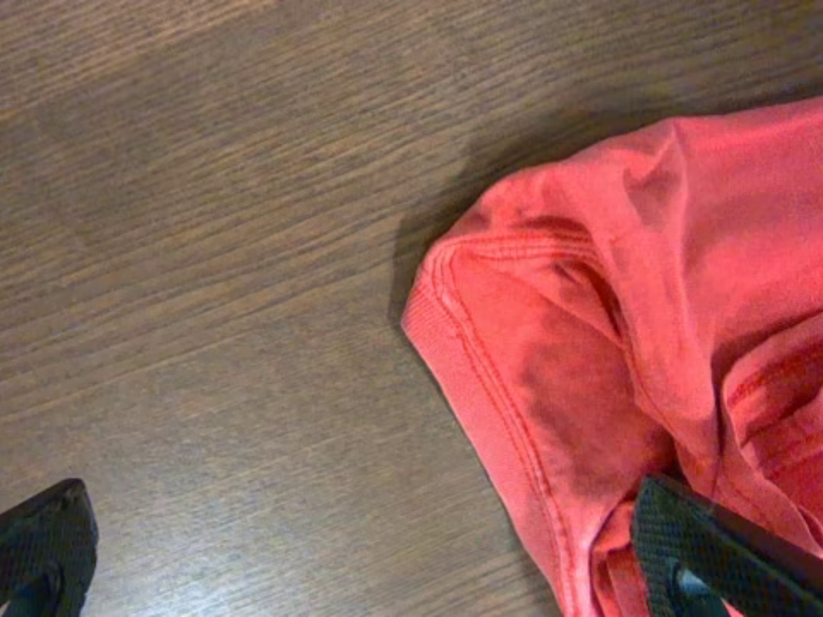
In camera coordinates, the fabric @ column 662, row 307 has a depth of seven inches.
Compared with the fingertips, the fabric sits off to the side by four inches to the right.
